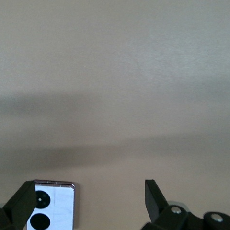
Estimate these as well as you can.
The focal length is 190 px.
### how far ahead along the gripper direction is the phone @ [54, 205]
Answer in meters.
0.109 m.

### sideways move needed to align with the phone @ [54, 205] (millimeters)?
Left by 62 mm.

